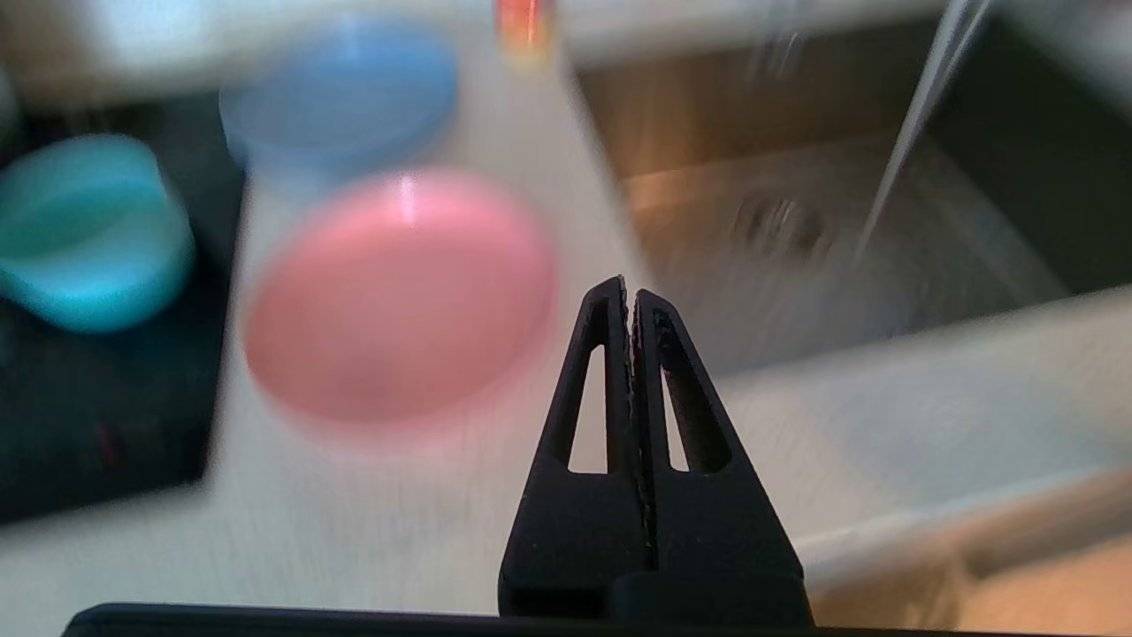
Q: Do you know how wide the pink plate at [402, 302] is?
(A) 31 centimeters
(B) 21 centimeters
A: B
